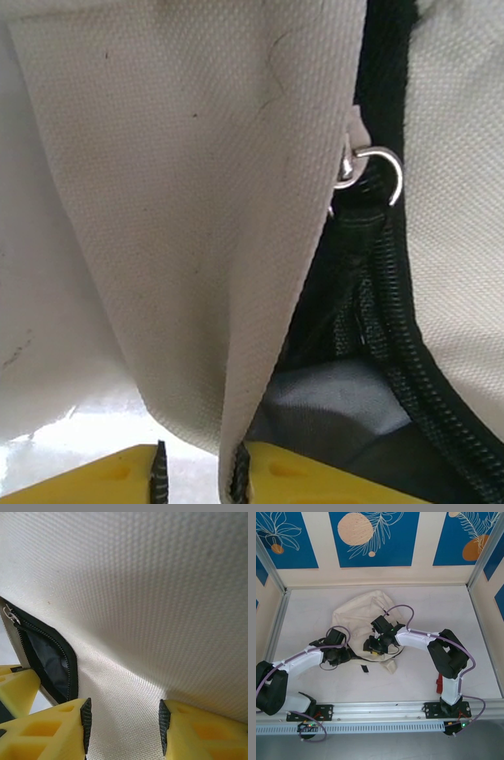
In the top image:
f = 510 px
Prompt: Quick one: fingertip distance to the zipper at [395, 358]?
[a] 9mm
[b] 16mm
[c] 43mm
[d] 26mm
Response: [c]

